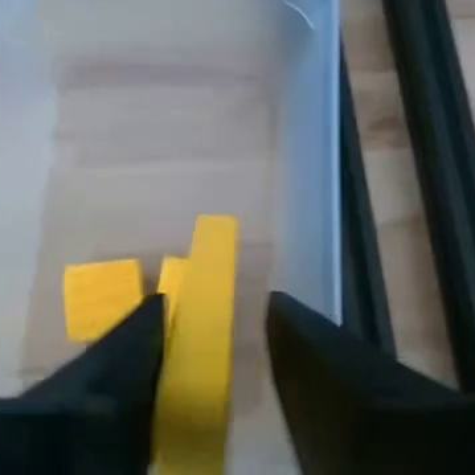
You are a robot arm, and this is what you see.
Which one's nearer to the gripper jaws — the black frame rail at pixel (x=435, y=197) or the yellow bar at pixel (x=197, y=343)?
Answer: The yellow bar sits closer.
